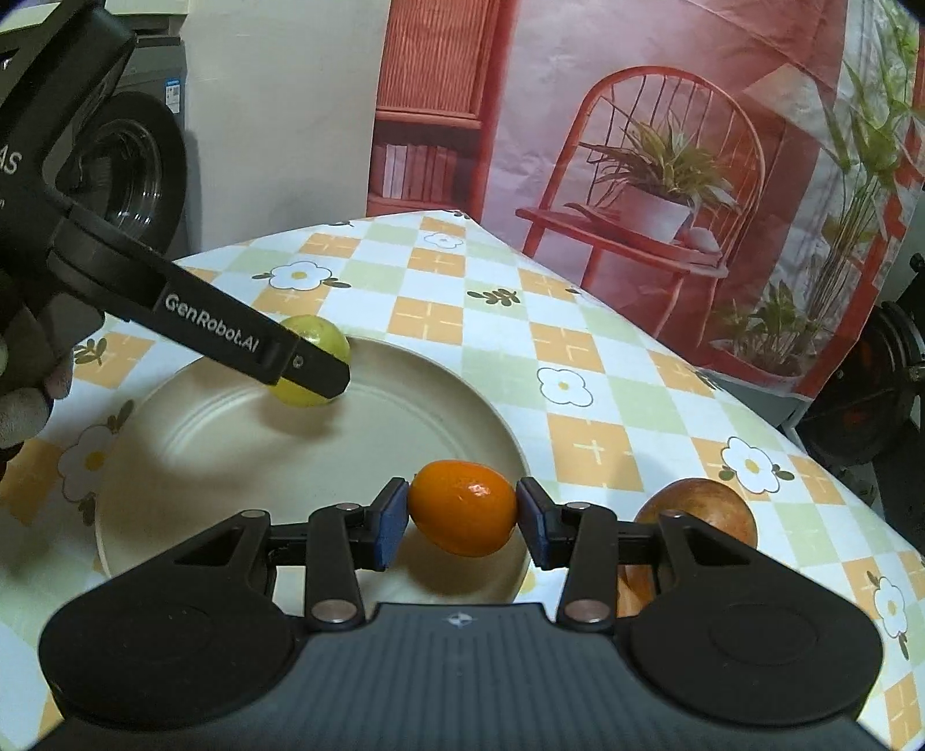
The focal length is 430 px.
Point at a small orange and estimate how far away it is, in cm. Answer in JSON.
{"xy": [463, 506], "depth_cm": 12.8}
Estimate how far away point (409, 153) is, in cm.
66.9
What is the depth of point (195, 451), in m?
0.187
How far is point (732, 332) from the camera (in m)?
0.833
